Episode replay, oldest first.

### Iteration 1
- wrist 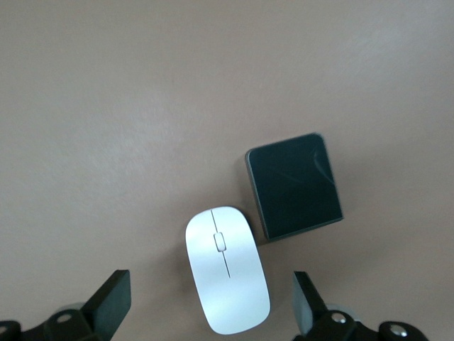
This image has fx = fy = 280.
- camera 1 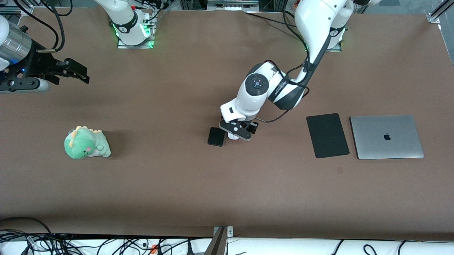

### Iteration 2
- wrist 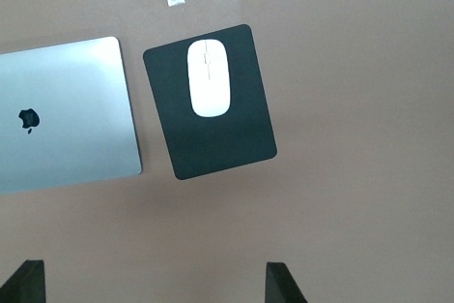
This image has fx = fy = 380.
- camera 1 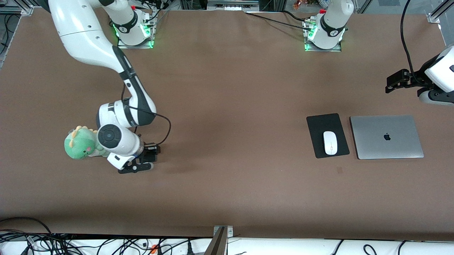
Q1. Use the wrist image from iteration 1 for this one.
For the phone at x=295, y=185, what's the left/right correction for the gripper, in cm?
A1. 6.8 centimeters to the right

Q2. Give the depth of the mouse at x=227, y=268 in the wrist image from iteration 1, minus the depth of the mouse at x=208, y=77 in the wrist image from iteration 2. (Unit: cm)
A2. -33.2 centimeters

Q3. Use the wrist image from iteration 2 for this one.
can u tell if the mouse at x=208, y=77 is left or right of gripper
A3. right

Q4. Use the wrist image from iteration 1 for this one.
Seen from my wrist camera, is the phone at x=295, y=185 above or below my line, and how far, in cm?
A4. 4.5 centimeters up

